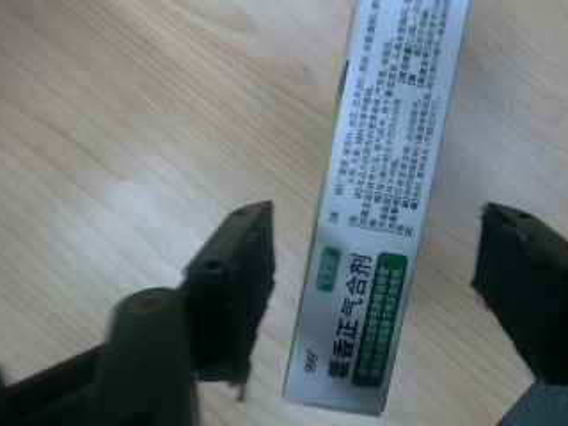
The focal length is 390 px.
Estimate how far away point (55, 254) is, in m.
0.187
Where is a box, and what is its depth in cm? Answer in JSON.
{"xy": [380, 220], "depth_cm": 9.8}
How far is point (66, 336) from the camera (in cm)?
19.0
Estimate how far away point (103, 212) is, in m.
0.186
